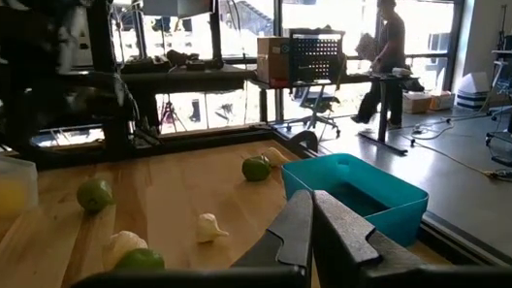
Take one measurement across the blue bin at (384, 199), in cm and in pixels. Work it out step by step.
True size ~ 20.4 cm
Edges: (286, 163), (420, 218)
Size in pixels = sqrt((420 - 286)**2 + (218 - 163)**2) = 145 px
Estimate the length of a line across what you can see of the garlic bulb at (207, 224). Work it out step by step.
True size ~ 3.6 cm
Edges: (204, 213), (213, 240)
Size in pixels = sqrt((213 - 204)**2 + (240 - 213)**2) = 28 px
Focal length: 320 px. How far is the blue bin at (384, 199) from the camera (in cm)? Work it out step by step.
Depth = focal length * true size / size in pixels = 320 * 20.4 / 145 = 45.0 cm
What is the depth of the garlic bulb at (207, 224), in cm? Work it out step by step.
Depth = focal length * true size / size in pixels = 320 * 3.6 / 28 = 41.1 cm
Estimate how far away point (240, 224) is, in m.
0.443
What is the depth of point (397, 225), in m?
0.360
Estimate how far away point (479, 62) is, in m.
4.507
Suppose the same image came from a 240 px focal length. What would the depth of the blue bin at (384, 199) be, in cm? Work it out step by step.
Depth = focal length * true size / size in pixels = 240 * 20.4 / 145 = 33.8 cm
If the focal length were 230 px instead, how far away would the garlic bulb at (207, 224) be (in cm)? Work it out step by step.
Depth = focal length * true size / size in pixels = 230 * 3.6 / 28 = 29.6 cm
